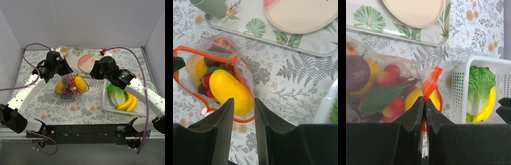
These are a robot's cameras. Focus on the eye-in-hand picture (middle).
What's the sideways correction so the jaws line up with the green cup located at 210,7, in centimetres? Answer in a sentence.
Measured sideways from the fingers, the position of the green cup located at 210,7 is 10.2cm left.
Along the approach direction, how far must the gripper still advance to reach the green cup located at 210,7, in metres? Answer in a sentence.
Along the gripper's pointing direction, the green cup located at 210,7 lies ahead of the fingertips by 0.352m.
